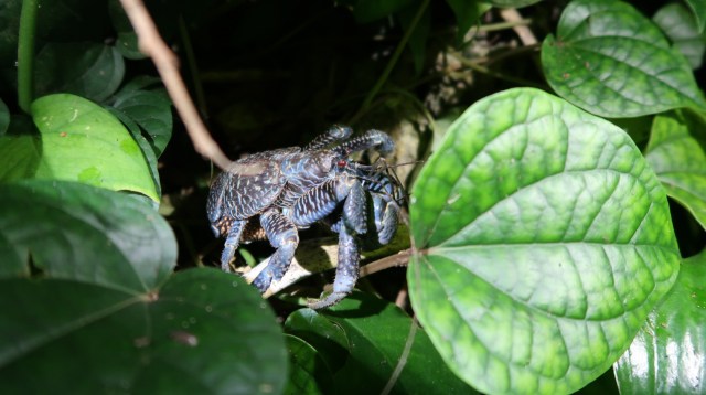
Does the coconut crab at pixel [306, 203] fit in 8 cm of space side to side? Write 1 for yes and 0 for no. 0
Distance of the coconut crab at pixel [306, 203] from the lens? The depth is 68.6 cm.
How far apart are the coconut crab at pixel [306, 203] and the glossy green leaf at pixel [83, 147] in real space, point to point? Roughly 17.1 cm in a straight line.
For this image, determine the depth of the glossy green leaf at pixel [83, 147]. The glossy green leaf at pixel [83, 147] sits about 60.7 cm away.
